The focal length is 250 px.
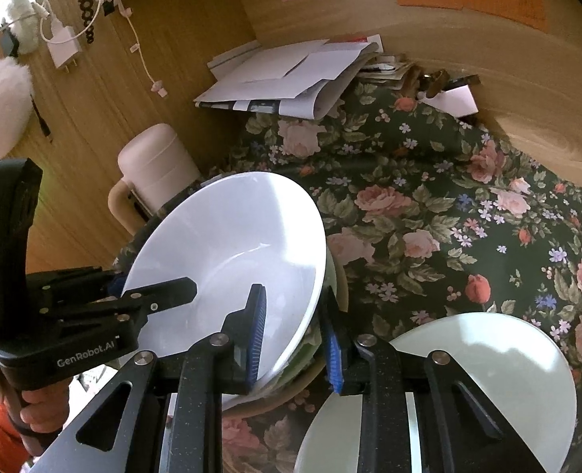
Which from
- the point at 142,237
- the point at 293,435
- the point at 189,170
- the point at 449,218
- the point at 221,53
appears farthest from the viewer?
the point at 221,53

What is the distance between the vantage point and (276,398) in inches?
4.39

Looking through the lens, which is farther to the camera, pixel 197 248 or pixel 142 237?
pixel 142 237

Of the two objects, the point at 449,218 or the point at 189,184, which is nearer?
the point at 449,218

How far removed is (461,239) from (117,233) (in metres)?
0.413

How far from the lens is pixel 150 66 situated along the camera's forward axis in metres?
0.234

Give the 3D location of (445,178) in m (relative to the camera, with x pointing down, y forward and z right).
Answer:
(-0.066, 0.242, 0.179)

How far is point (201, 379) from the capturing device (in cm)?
6.0

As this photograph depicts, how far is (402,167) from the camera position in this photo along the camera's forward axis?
27.3 cm

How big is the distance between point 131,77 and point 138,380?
33.8 cm

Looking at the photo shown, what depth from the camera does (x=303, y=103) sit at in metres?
0.194

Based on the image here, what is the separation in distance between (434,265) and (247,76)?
0.979 feet

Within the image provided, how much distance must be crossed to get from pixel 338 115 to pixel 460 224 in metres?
0.168

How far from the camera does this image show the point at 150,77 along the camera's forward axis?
0.785 ft

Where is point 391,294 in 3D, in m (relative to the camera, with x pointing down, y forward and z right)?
(0.046, 0.184, 0.081)

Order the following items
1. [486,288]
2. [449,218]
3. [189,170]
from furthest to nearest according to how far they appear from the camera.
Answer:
[189,170]
[449,218]
[486,288]

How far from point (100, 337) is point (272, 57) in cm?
35.0

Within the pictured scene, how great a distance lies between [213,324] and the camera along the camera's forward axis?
0.481 ft

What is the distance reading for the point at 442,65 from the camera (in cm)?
22.3

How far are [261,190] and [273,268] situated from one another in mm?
50

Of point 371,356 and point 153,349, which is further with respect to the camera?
point 153,349

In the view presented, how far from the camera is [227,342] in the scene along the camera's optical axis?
7.8 centimetres

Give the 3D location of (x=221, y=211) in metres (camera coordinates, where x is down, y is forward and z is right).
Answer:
(-0.018, 0.172, -0.049)
